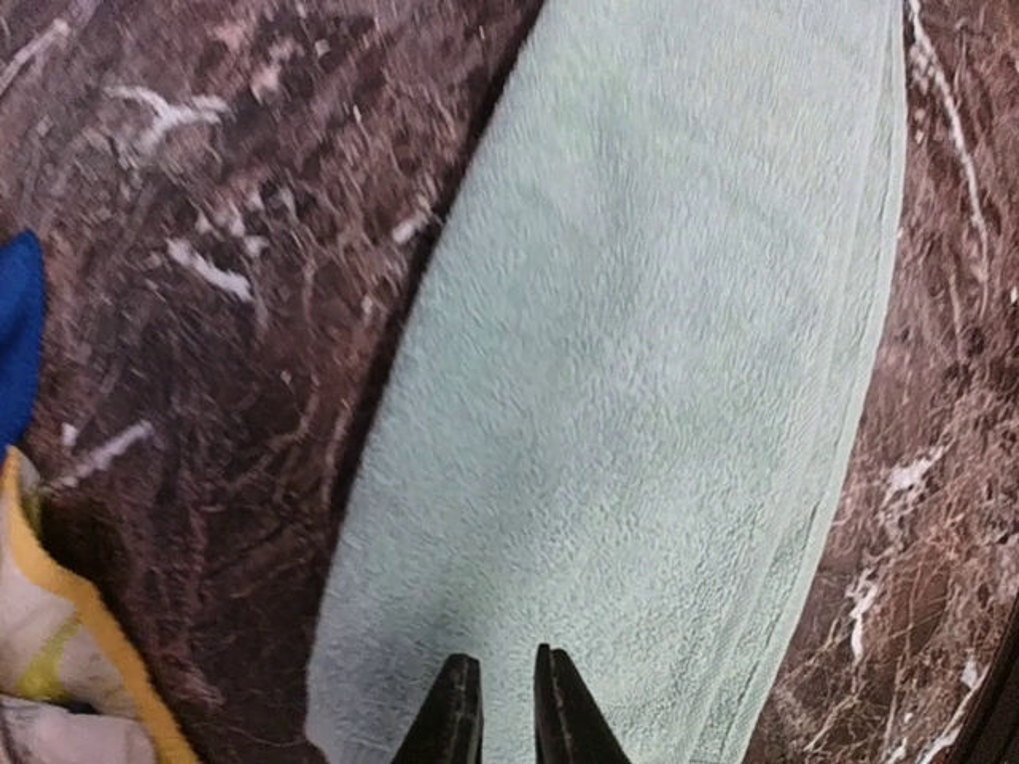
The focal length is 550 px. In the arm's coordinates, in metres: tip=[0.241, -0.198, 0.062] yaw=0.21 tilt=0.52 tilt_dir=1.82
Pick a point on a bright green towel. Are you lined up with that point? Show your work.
Bright green towel: at (607, 457)
Spot straight below the gripper: (511, 609)
Gap right in the image ≈ 0.026 m
Gap up in the image ≈ 0.039 m
Image right, in the arm's axes = (cos(yaw), sin(yaw)) = (cos(0.21), sin(0.21)) = (0.978, 0.208)
Image up, in the arm's axes = (-sin(yaw), cos(yaw)) = (-0.208, 0.978)
Move = gap right · image right + gap up · image up = 0.026 · (0.978, 0.208) + 0.039 · (-0.208, 0.978) = (0.017, 0.044) m
Goal = tip + move = (0.241, -0.198) + (0.017, 0.044) = (0.258, -0.154) m
Distance to move = √(0.017² + 0.044²) = 0.047 m
Lined up (within 0.02 m)? 0.047 ≥ 0.02, so no
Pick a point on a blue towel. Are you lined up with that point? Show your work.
Blue towel: at (23, 282)
Spot straight below the gripper: (511, 609)
Gap right in the image ≈ -0.187 m
Gap up in the image ≈ 0.103 m
Image right, in the arm's axes = (cos(yaw), sin(yaw)) = (cos(0.21), sin(0.21)) = (0.978, 0.208)
Image up, in the arm's axes = (-sin(yaw), cos(yaw)) = (-0.208, 0.978)
Move = gap right · image right + gap up · image up = -0.187 · (0.978, 0.208) + 0.103 · (-0.208, 0.978) = (-0.204, 0.062) m
Goal = tip + move = (0.241, -0.198) + (-0.204, 0.062) = (0.037, -0.136) m
Distance to move = √((-0.204)² + 0.062²) = 0.213 m
Lined up (within 0.02 m)? 0.213 ≥ 0.02, so no
